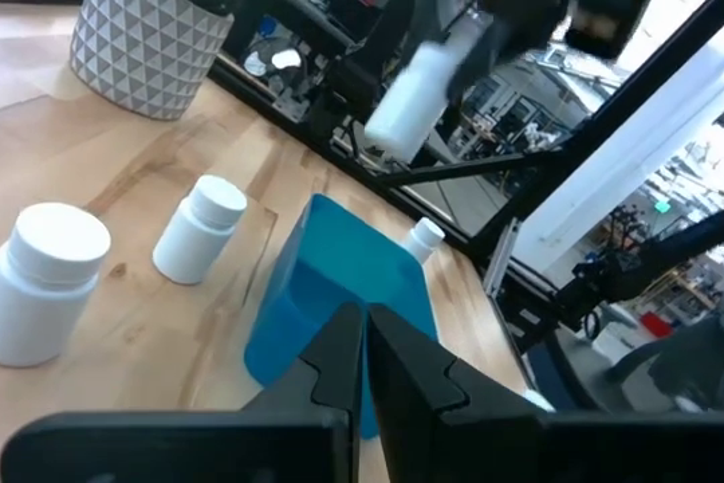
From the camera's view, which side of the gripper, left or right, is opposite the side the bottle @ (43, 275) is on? right
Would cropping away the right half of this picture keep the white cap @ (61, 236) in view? yes
